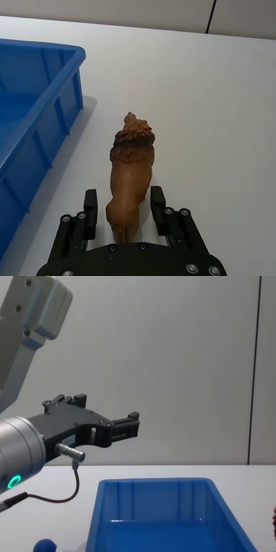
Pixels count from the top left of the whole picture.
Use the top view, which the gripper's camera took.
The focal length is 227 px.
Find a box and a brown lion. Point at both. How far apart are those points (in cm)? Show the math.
Box: pixel (21, 50), depth ≈ 26.0 cm
Brown lion: pixel (130, 163), depth ≈ 16.1 cm
Offset across the image ≈ 16.9 cm
Depth offset = 26.0 - 16.1 = 9.9 cm
Straight-line distance = √(offset across the image² + depth offset²) = √(16.9² + 9.9²) = 19.6 cm
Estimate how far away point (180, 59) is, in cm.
38.4
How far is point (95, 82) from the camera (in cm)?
33.8
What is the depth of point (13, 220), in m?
0.17
